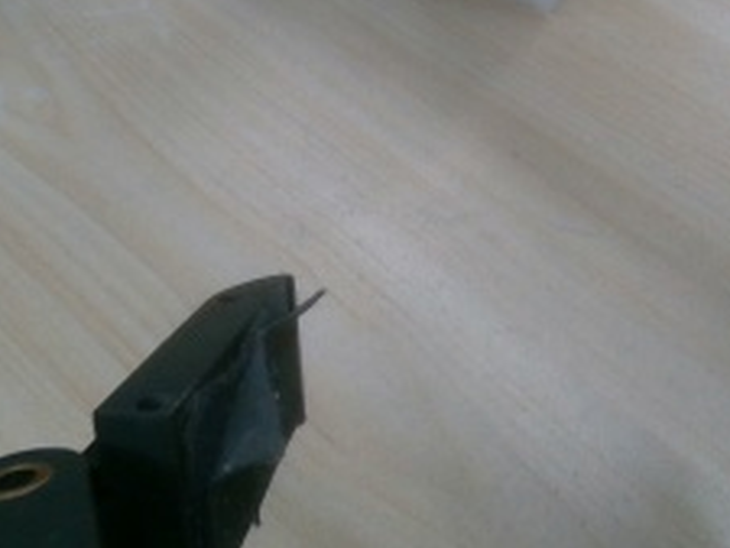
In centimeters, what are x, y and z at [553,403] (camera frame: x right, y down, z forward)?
(3.6, 2.5, 13.3)

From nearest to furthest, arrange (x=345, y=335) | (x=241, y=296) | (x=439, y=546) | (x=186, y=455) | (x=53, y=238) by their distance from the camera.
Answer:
(x=186, y=455) → (x=241, y=296) → (x=439, y=546) → (x=345, y=335) → (x=53, y=238)

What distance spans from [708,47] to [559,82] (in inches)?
1.64

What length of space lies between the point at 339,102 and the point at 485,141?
38 mm

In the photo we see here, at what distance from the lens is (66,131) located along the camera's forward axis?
183mm

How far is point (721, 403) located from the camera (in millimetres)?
128

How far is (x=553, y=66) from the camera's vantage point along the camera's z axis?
0.174m

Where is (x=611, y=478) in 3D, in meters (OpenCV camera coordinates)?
(0.045, 0.038, 0.124)

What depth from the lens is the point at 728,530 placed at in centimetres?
11.7

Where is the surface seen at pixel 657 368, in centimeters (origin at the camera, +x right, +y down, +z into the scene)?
(5.8, 1.9, 13.3)

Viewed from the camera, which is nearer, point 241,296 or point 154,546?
point 154,546

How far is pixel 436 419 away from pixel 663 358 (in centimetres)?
4.7

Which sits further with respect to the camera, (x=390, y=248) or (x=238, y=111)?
(x=238, y=111)

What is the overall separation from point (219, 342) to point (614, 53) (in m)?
0.139

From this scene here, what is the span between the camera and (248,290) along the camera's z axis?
94 mm

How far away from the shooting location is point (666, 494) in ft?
0.398

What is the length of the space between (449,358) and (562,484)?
1.29 inches

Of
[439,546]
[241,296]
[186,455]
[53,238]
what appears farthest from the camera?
[53,238]

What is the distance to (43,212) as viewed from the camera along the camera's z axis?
17.1 centimetres

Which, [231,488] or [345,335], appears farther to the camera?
[345,335]

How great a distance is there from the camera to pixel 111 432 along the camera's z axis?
0.068 meters

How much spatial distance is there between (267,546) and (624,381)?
7.3cm

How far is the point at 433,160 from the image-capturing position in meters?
0.164
